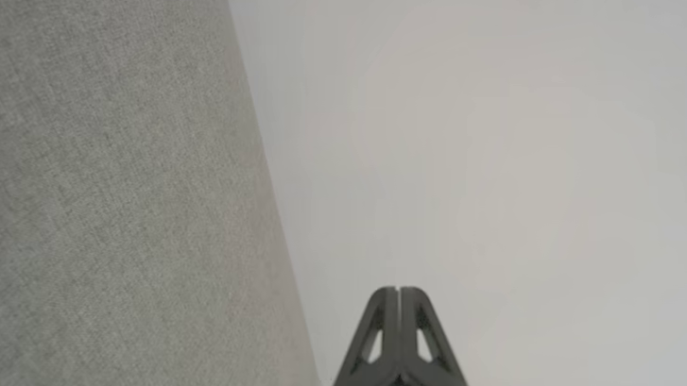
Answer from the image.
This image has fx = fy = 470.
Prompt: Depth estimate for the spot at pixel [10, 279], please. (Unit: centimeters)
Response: 14.8 centimeters

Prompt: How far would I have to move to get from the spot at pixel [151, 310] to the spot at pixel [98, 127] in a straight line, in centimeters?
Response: 7.7 centimeters

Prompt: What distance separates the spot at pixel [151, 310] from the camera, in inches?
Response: 8.1 inches

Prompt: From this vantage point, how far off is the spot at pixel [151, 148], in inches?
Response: 8.5 inches

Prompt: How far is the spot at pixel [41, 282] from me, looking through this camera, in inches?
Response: 6.2 inches

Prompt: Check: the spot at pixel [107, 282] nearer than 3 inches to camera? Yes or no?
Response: no

